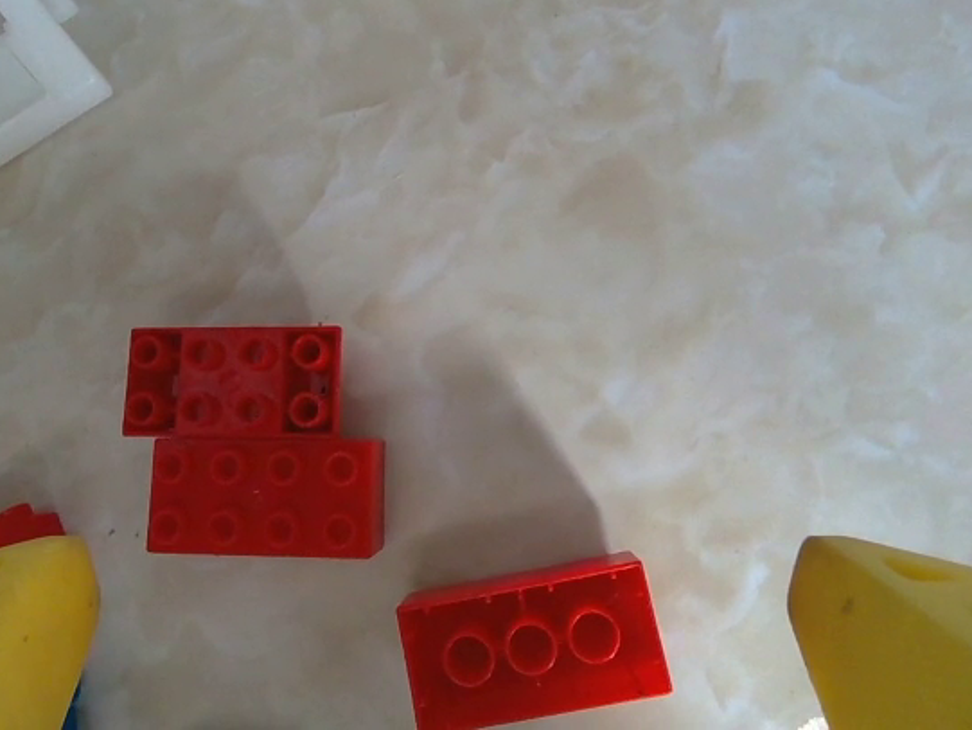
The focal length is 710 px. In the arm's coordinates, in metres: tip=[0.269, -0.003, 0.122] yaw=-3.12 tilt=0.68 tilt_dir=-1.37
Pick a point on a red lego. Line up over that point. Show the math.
Red lego: pixel (518, 648)
Going straight down, the gripper lands at: (497, 511)
Gap right in the picture ~ 0.005 m
Gap up in the picture ~ -0.032 m
Picture right, in the arm's axes = (cos(yaw), sin(yaw)) = (cos(-3.12), sin(-3.12)) = (-1.000, -0.022)
Picture up, in the arm's axes = (-sin(yaw), cos(yaw)) = (0.022, -1.000)
Move = gap right * picture right + gap up * picture up = 0.005 * (-1.000, -0.022) + (-0.032) * (0.022, -1.000) = (-0.006, 0.032) m
Goal = tip + move = (0.269, -0.003) + (-0.006, 0.032) = (0.263, 0.029) m
Distance to move = sqrt((-0.006)**2 + 0.032**2) = 0.033 m
Lined up before moving (within 0.02 m)? 0.033 >= 0.02, so no
